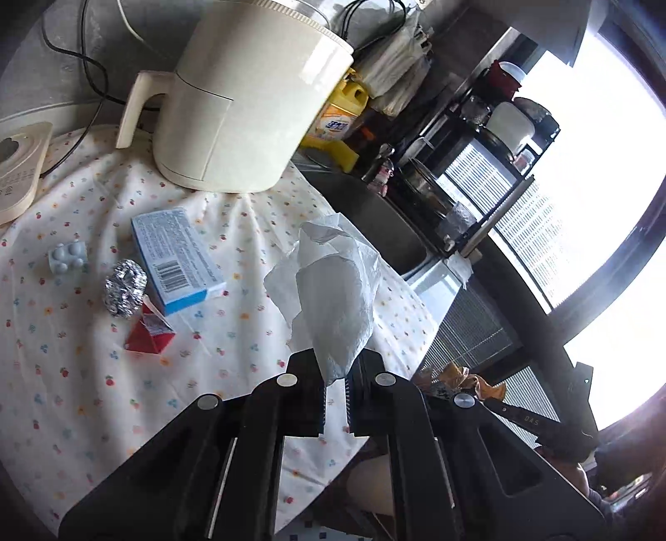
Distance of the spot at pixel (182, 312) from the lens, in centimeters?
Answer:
19.2
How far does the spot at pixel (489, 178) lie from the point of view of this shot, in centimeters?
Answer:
75.7
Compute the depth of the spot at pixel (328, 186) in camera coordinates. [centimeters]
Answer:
64.5
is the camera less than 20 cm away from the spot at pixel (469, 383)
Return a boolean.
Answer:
false
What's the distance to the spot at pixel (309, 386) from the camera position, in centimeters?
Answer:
8.0
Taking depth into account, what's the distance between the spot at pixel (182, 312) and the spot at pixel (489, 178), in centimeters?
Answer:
96.5
